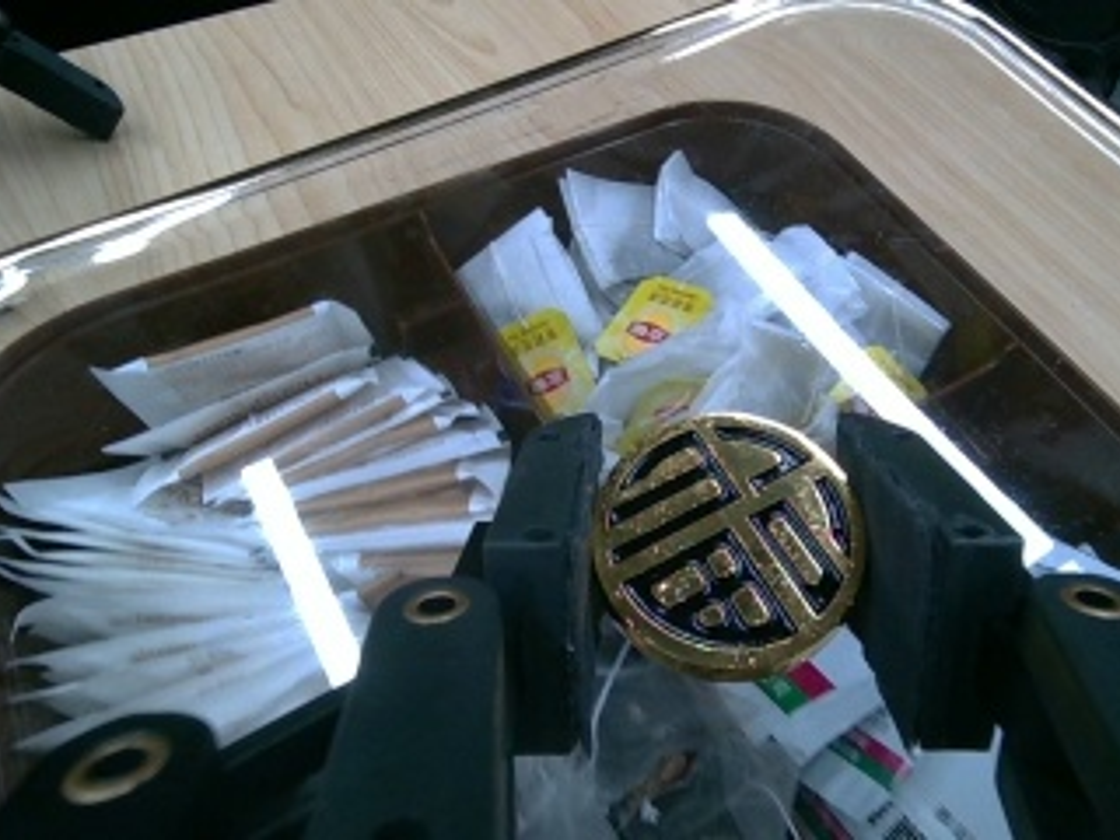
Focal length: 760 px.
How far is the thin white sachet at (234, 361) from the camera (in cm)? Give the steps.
Physical size ~ 1.6 cm
Endpoints: (226, 334), (243, 391)
Size in the image = sqrt((243 - 226)**2 + (391 - 334)**2) = 59 px
Distance = focal length * physical size / size in the image = 760 * 1.6 / 59 = 20.6 cm
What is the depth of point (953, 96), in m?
0.368
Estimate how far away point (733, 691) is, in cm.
15.8
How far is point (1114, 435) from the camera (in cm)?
19.7
